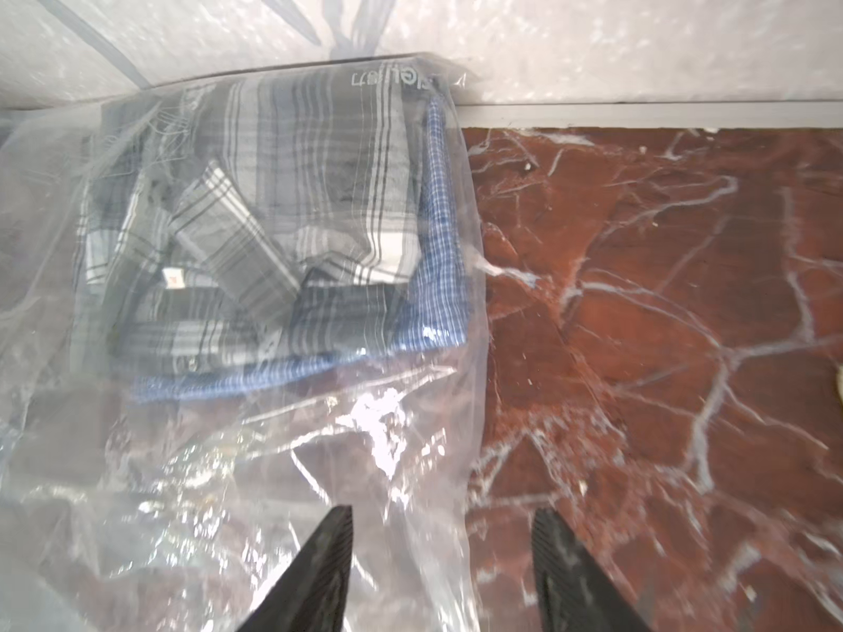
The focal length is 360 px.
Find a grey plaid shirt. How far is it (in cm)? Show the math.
Location: (248, 232)
Edge pixels: (238, 78), (265, 361)
Apparent size = √((265 - 238)² + (361 - 78)²) = 284 px
Physical size ≈ 21.9 cm
Distance = focal length · physical size / apparent size = 360 · 21.9 / 284 = 27.8 cm
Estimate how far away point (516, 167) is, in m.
0.28
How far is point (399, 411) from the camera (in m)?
0.27
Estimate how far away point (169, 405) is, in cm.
30.9
